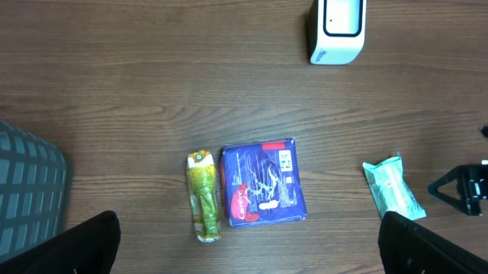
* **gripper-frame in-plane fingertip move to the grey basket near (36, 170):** 267 millimeters to the left and 102 millimeters down
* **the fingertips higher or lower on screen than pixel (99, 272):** higher
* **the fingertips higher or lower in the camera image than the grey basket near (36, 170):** lower
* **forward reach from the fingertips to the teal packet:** 263 millimeters
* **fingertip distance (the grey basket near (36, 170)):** 343 millimeters
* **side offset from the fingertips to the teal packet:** 254 millimeters to the right
